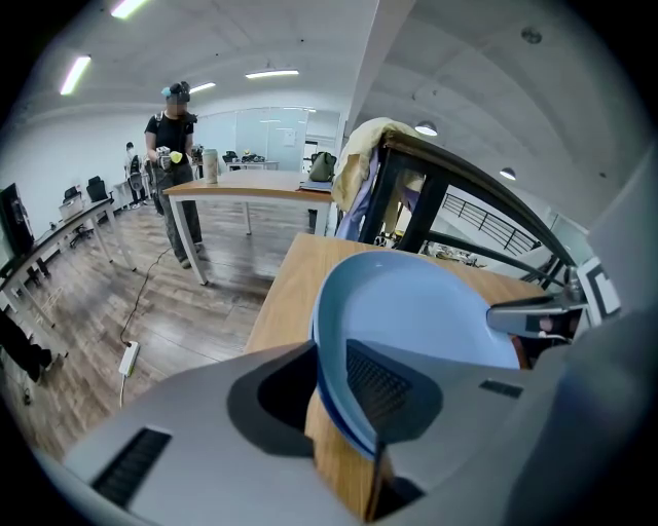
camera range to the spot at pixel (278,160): 362 cm
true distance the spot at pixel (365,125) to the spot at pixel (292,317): 47 cm
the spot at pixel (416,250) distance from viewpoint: 46 cm
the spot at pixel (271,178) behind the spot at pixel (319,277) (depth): 66 cm
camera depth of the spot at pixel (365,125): 32 cm
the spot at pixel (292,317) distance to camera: 16 cm
